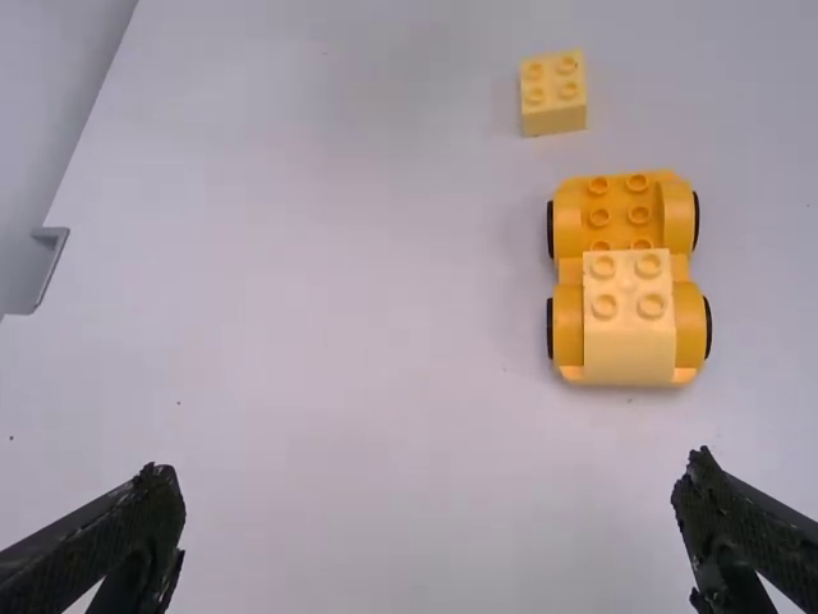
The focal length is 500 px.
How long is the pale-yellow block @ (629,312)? 51 millimetres.
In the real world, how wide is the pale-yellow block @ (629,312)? 31 millimetres.
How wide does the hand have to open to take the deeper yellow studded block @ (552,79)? 32 millimetres.
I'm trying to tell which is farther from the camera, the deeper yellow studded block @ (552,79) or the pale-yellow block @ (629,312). The deeper yellow studded block.
